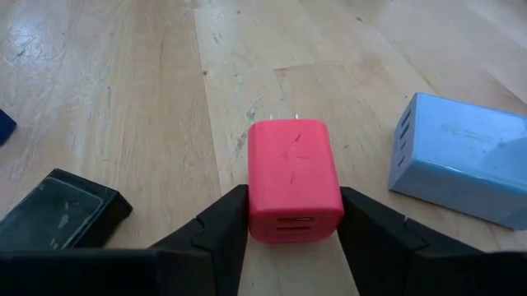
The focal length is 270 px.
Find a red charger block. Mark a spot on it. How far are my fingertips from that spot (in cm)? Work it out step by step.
Where the fingertips would meet: pixel (290, 195), depth ≈ 10.9 cm
Red charger block: pixel (294, 178), depth ≈ 8.8 cm
Forward = object depth − fingertip depth = 8.8 − 10.9 = -2.1 cm
Right of the fingertips ≈ -0.1 cm
Down from the fingertips ≈ -0.9 cm
Straight-line distance = √(forward² + right² + down²) = √((-2.1)² + (-0.1)² + (-0.9)²) = 2.3 cm
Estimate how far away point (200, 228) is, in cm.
6.7
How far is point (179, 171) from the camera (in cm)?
12.9
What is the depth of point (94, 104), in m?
0.156
